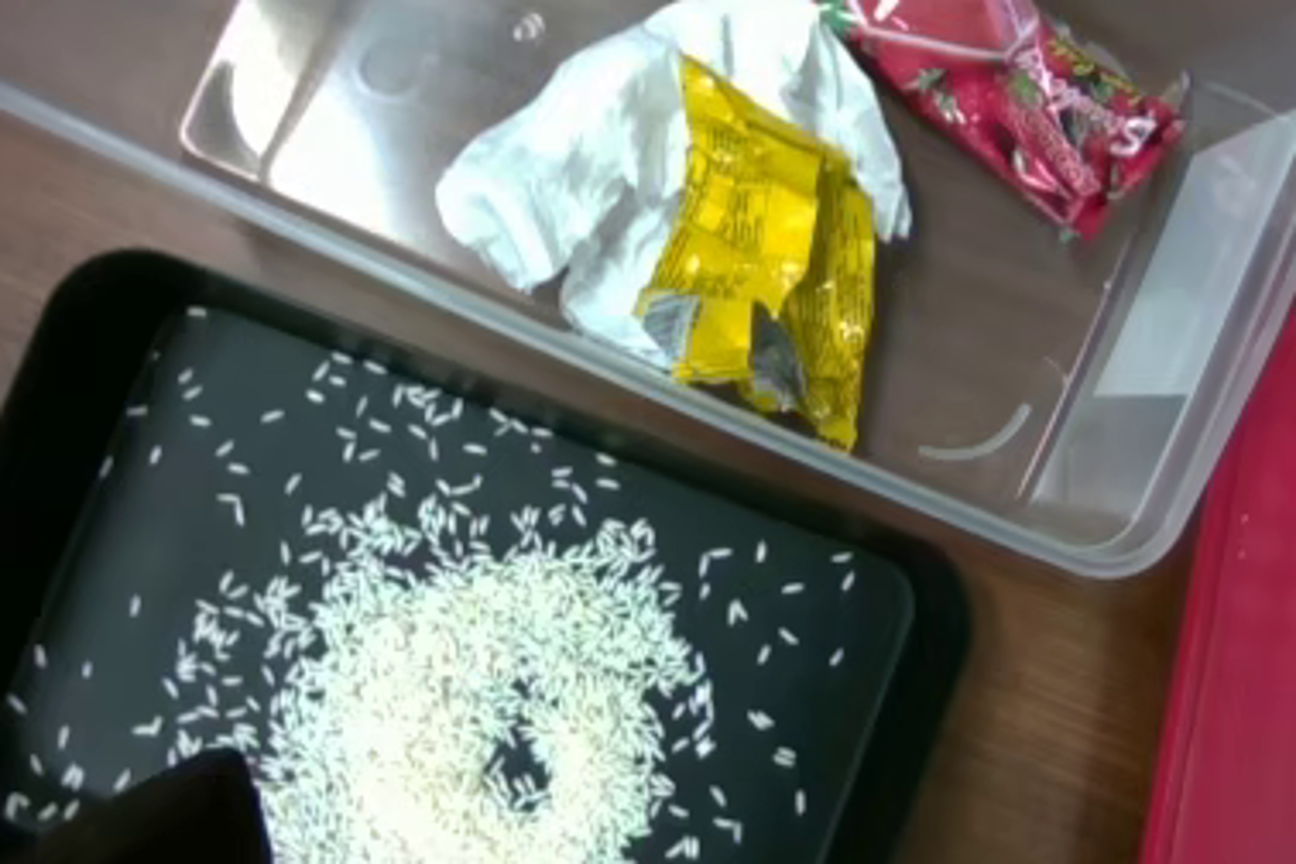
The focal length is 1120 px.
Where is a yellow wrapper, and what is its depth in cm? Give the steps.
Position in the image: (752, 306)
Opposite edges: (672, 236), (871, 272)
Size in the image = √((871 − 672)² + (272 − 236)²) = 202 px
Real size ≈ 6.0 cm
Depth = focal length × real size / size in the image = 1120 × 6.0 / 202 = 33.3 cm
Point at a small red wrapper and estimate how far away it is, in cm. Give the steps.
Position in the image: (1040, 108)
Opposite edges: (932, 124), (1030, 5)
Size in the image = √((1030 − 932)² + (124 − 5)²) = 154 px
Real size ≈ 4.5 cm
Depth = focal length × real size / size in the image = 1120 × 4.5 / 154 = 32.7 cm
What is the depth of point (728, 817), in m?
0.339
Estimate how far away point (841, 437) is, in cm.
33.9
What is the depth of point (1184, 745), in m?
0.351
